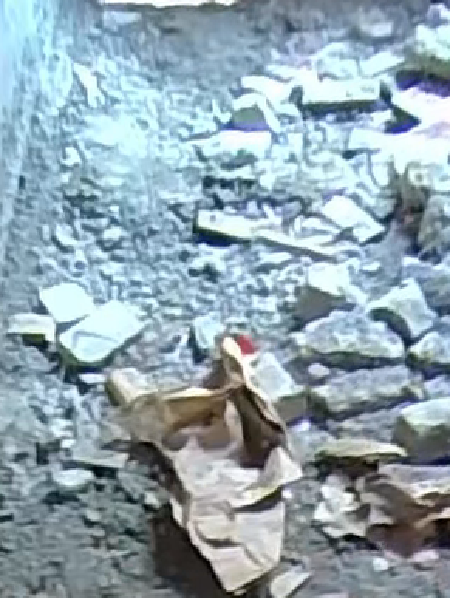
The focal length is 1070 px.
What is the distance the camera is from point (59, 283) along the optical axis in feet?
6.44

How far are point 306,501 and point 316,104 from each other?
1042 mm

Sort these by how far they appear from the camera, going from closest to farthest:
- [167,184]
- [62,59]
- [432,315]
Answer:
[432,315] < [167,184] < [62,59]

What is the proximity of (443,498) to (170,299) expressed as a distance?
0.65m

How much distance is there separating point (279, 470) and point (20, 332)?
1.644ft

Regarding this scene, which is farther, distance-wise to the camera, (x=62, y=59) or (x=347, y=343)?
(x=62, y=59)

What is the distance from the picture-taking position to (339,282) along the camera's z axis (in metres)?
2.00

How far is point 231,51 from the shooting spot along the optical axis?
2.50 m

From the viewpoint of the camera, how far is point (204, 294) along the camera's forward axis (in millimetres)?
2007

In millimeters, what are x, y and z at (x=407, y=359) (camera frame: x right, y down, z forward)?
(314, 105, 1857)

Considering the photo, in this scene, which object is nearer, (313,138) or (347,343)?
(347,343)

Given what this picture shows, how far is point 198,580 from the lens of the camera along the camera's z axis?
149.9cm

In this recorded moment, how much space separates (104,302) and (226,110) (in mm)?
611

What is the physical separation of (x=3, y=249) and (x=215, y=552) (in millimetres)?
717

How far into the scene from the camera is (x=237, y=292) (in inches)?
79.10

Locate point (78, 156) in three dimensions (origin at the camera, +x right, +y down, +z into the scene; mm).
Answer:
(-301, -286, 2256)

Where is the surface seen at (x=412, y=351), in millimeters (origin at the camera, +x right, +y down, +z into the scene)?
(325, 92, 1875)

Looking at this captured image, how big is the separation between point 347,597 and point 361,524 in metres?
0.13

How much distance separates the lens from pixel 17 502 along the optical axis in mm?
1604

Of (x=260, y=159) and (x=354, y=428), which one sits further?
(x=260, y=159)

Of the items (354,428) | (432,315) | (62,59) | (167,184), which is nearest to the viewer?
(354,428)

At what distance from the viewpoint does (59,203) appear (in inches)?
82.93

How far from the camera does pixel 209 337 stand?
75.20 inches
